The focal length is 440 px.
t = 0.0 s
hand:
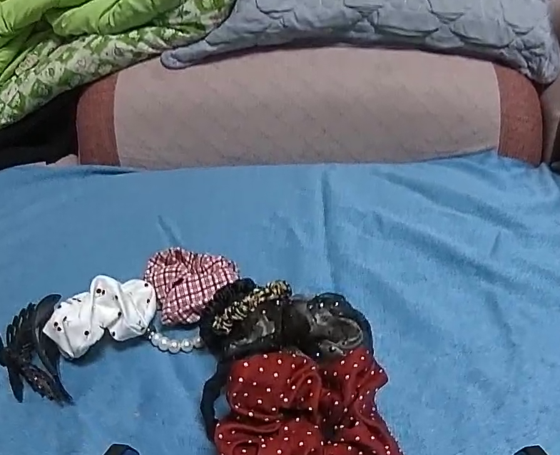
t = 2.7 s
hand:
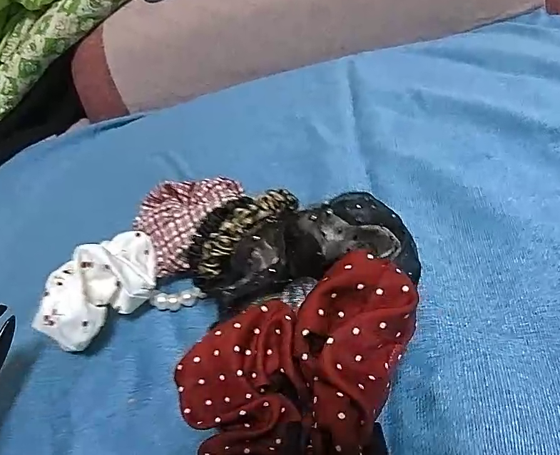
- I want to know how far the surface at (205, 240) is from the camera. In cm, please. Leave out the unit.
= 20.0
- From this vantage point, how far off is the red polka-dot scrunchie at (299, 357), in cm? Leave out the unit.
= 11.4
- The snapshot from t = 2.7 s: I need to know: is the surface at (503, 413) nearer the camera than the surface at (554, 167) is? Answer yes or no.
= yes
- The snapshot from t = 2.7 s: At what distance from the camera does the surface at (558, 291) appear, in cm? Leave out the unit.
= 16.8
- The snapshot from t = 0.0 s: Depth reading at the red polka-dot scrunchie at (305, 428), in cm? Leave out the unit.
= 19.1
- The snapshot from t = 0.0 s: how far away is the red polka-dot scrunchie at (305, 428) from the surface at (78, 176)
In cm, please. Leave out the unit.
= 61.2
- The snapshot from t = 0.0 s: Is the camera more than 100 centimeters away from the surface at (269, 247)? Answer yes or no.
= no
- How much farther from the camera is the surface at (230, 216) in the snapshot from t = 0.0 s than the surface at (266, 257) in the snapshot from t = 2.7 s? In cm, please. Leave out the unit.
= 30.2
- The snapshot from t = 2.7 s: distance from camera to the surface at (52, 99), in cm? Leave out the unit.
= 68.8
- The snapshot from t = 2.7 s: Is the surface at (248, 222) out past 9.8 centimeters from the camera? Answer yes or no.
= yes
